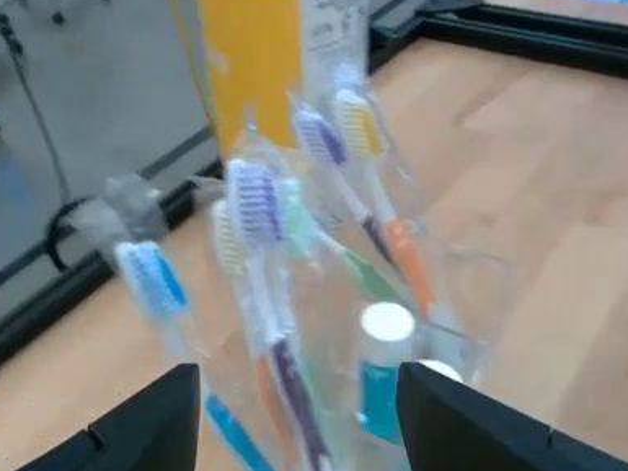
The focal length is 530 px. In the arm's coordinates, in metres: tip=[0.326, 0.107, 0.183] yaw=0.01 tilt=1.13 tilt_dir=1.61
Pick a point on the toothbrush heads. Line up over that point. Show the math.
Toothbrush heads: at (260, 202)
Going straight down, the gripper lands: below the image
Gap right in the image ≈ -0.006 m
Gap up in the image ≈ 0.077 m
Image right, in the arm's axes = (cos(yaw), sin(yaw)) = (cos(0.01), sin(0.01)) = (1.000, 0.010)
Image up, in the arm's axes = (-sin(yaw), cos(yaw)) = (-0.010, 1.000)
Move = gap right × image right + gap up × image up = -0.006 × (1.000, 0.010) + 0.077 × (-0.010, 1.000) = (-0.007, 0.077) m
Target = tip + move = (0.326, 0.107) + (-0.007, 0.077) = (0.319, 0.184) m
Distance to move = √((-0.007)² + 0.077²) = 0.077 m
Lined up already (within 0.02 m)? 0.077 ≥ 0.02, so no
